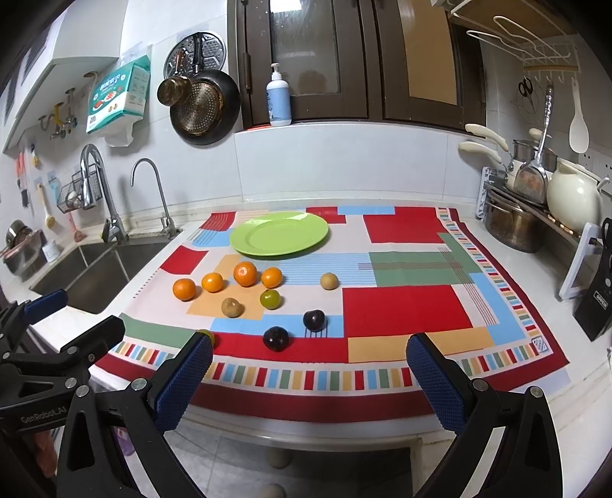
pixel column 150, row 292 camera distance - 36.9 cm.
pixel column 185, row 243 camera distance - 51.0 cm.
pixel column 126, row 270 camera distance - 53.7 cm.
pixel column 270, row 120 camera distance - 54.2 cm.
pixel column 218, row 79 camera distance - 43.1 cm.
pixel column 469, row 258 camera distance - 40.6 cm.
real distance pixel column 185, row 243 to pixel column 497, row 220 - 78.2 cm.
